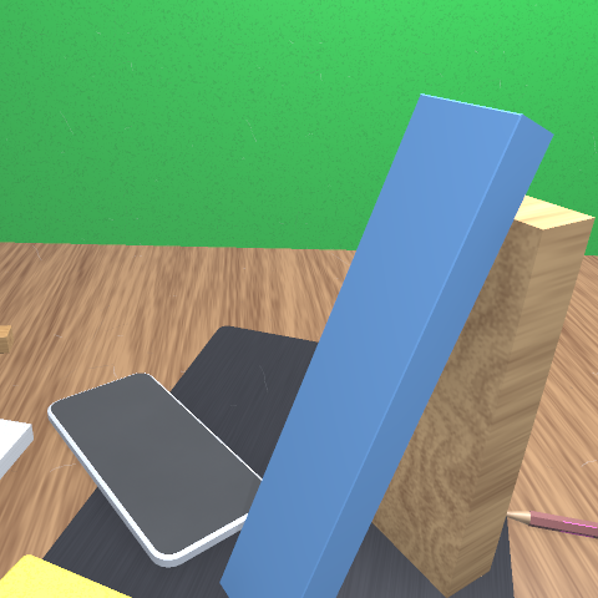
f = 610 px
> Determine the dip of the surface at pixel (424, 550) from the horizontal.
90 degrees
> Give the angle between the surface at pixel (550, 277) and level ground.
90 degrees
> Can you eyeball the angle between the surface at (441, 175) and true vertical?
21 degrees
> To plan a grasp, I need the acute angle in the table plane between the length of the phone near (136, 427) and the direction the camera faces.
43 degrees
